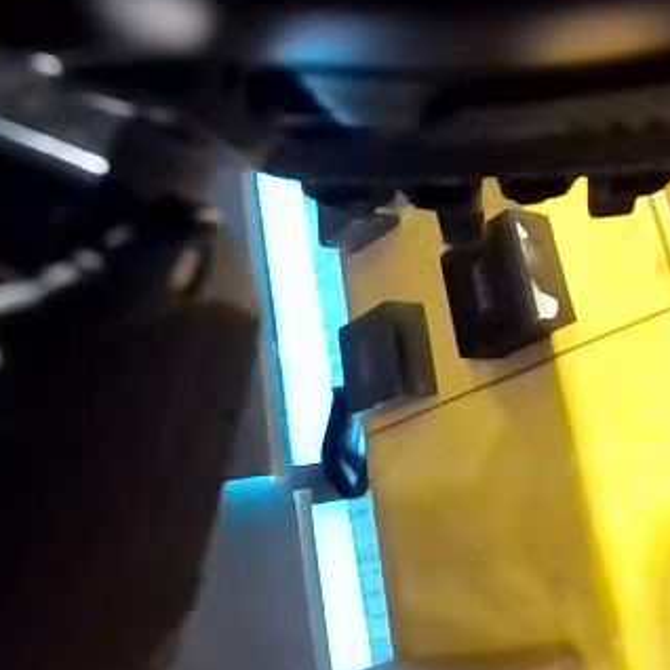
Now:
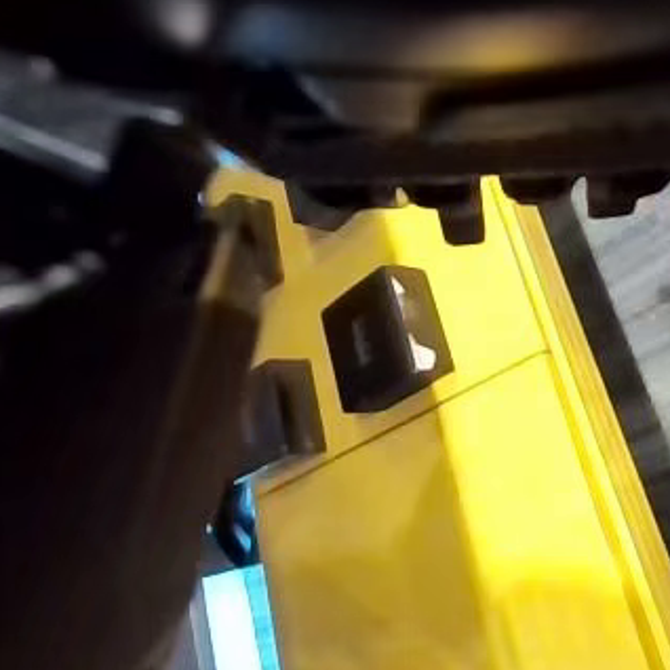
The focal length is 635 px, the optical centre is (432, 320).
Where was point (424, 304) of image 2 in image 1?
[548, 251]
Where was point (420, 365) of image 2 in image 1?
[542, 313]
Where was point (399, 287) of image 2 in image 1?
[523, 232]
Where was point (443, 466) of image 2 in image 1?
[560, 417]
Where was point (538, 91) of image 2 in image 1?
on the gripper
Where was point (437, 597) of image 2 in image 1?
[546, 548]
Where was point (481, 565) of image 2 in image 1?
[596, 521]
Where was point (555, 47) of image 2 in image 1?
on the gripper
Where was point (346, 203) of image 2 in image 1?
on the gripper
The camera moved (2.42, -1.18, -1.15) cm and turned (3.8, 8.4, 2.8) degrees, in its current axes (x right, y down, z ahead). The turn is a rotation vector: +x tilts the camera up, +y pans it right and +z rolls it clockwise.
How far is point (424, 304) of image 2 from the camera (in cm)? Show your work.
In image 1: (548, 251)
Lens distortion: small
Corrected for the turn = (548, 251) rotated by (-3.8, -8.4, -2.8) degrees = (451, 291)
Parallax in x = 451 - 424 = 27 px
Pixels from centre = 451 - 432 = 19 px
Depth = (focal length × move right - pixels from centre × move ahead) / parallax = (635 × 2.42 - 19 × (-1.15)) / 27 = (1536.7 - (-21.85)) / 27 = 1558.55 / 27 = 57.7 cm
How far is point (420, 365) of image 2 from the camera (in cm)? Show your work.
In image 1: (542, 313)
Lens distortion: small
Corrected for the turn = (542, 313) rotated by (-3.8, -8.4, -2.8) degrees = (448, 352)
Parallax in x = 448 - 420 = 28 px
Pixels from centre = 448 - 432 = 16 px
Depth = (focal length × move right - pixels from centre × move ahead) / parallax = (635 × 2.42 - 16 × (-1.15)) / 28 = (1536.7 - (-18.4)) / 28 = 1555.1 / 28 = 55.5 cm
